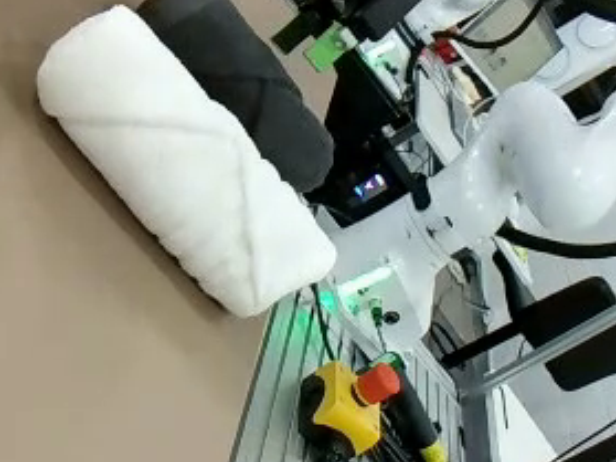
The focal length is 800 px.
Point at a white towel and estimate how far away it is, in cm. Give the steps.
Pixel: (175, 155)
Endpoints: (69, 31), (292, 291)
Size in the image = √((292 − 69)² + (291 − 31)²) = 343 px
Real size ≈ 20.9 cm
Depth = focal length × real size / size in the image = 800 × 20.9 / 343 = 48.7 cm
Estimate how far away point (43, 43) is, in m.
0.501
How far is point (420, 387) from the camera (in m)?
1.160
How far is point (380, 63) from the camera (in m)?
2.066
